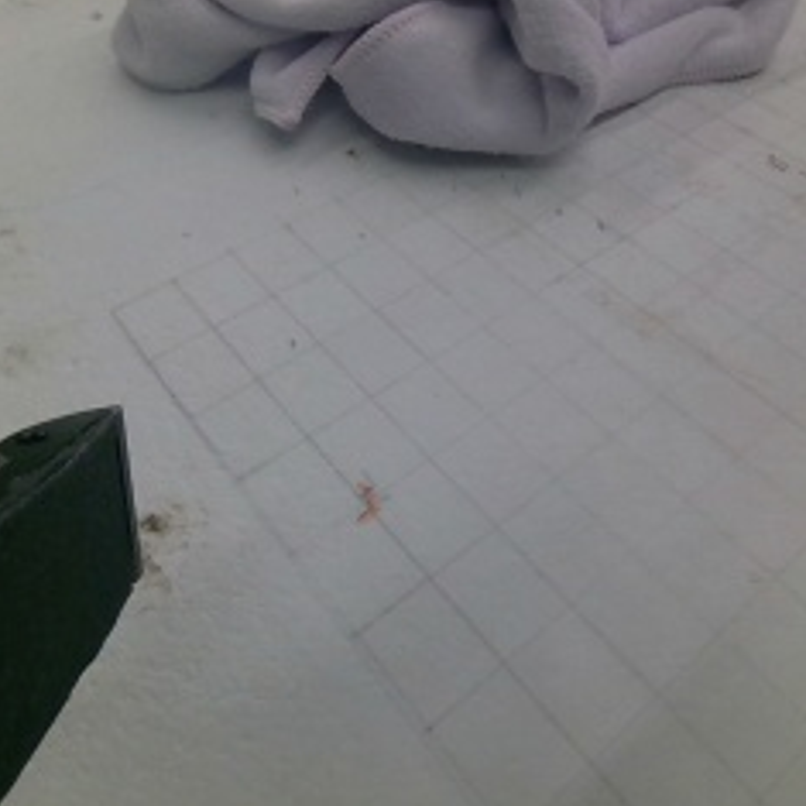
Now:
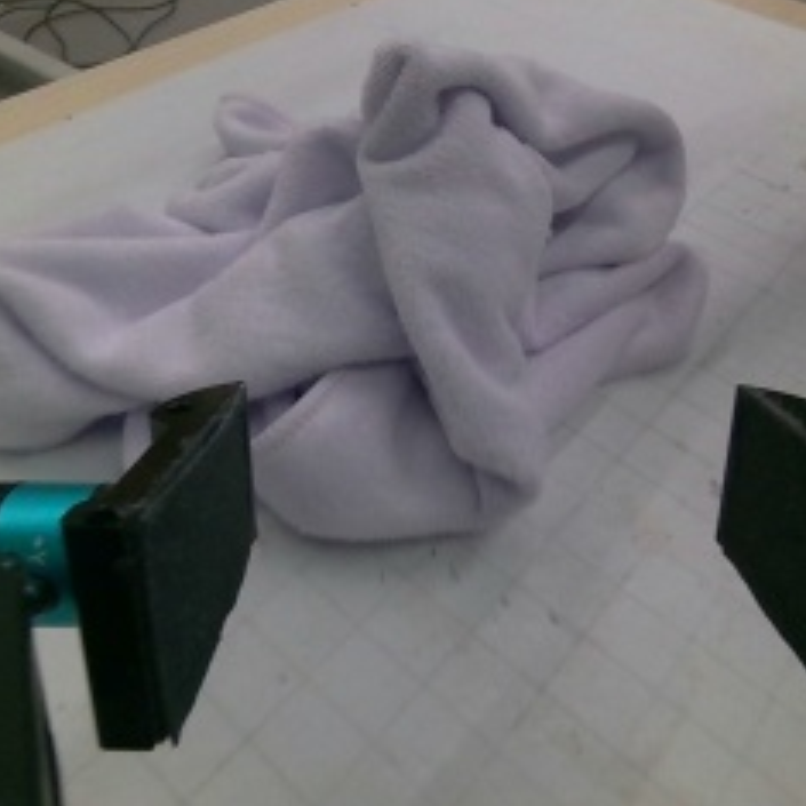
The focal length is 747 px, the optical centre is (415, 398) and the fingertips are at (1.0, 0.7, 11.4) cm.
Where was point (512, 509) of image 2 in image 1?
[574, 122]
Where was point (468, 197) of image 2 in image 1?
out of view
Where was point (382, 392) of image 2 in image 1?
[471, 24]
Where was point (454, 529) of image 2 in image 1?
[521, 152]
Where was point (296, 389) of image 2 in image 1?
[397, 8]
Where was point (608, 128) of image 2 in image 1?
out of view
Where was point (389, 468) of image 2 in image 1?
[470, 83]
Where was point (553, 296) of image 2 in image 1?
out of view
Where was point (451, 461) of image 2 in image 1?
[524, 86]
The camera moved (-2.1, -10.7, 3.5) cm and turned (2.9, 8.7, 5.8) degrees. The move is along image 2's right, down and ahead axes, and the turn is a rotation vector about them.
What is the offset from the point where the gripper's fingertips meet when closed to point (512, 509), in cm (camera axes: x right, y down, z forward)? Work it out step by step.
In image 1: (574, 122)
Lens distortion: small
With the camera's turn undone = (574, 122) rotated by (-2.9, -8.7, -5.8) degrees = (431, 160)
Disparity in y = 160 - 509 = -349 px
Pixels from centre = 160 - 398 = -238 px
Depth = (focal length · move down - pixels from centre · move ahead) / disparity = (747 · (-10.7) - (-238) · 3.5) / (-349) = (-7992.9 - (-833)) / (-349) = -7159.9 / (-349) = 20.5 cm
Right of the camera = (x - centre x) · depth / focal length = (512 - 415) · 20.5 / 747 = 2.7 cm
Down from the camera = (y - centre y) · depth / focal length = (509 - 398) · 20.5 / 747 = 3.0 cm
From the fingertips = (right, down, depth) - fingertips = (2.7, 3.0, 20.5) - (1.0, 0.7, 11.4) = (1.7, 2.3, 9.1) cm
Between the fingers? no
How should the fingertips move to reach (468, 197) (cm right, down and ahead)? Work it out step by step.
In image 1: out of view, so can't triangulate
Depth by eye ≈ 19.7 cm
Right of the camera = (x - centre x) · depth / focal length = (468 - 415) · 19.7 / 747 = 1.4 cm
Down from the camera = (y - centre y) · depth / focal length = (197 - 398) · 19.7 / 747 = -5.3 cm
From the fingertips = (right, down, depth) - fingertips = (1.4, -5.3, 19.7) - (1.0, 0.7, 11.4) = (0.4, -6.0, 8.3) cm
Between the fingers? no
